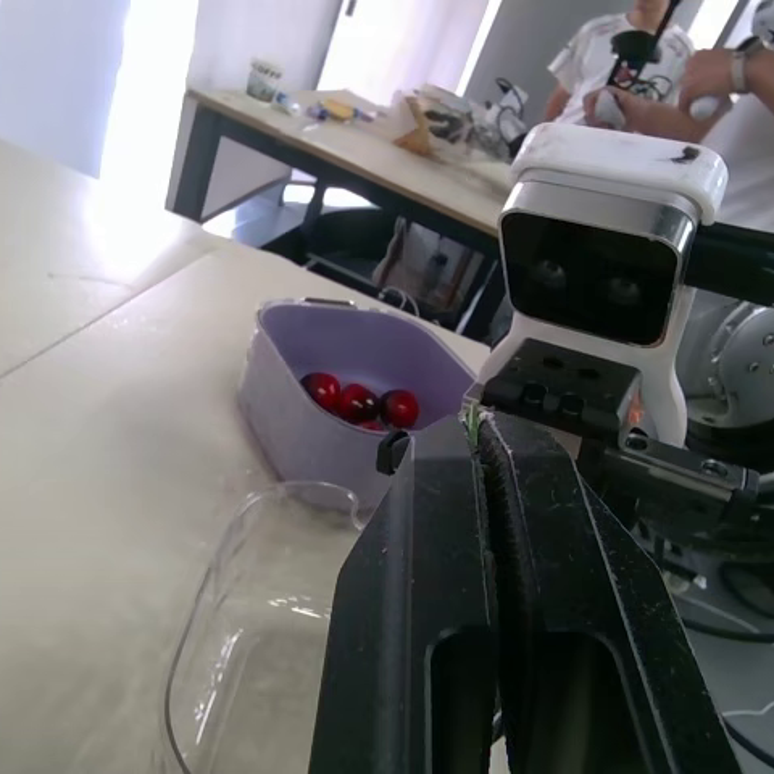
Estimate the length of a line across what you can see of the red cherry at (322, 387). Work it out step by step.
Real size ≈ 2.9 cm
Edges: (309, 374), (338, 403)
Size in pixels = √((338 - 309)² + (403 - 374)²) = 41 px
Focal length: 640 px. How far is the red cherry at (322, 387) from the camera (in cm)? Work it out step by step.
Distance from the camera = focal length · real size / size in pixels = 640 · 2.9 / 41 = 45.3 cm
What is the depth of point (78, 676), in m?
0.25
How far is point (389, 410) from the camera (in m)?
0.47
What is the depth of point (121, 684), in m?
0.26
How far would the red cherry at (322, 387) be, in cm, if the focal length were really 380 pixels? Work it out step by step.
Distance from the camera = focal length · real size / size in pixels = 380 · 2.9 / 41 = 26.9 cm
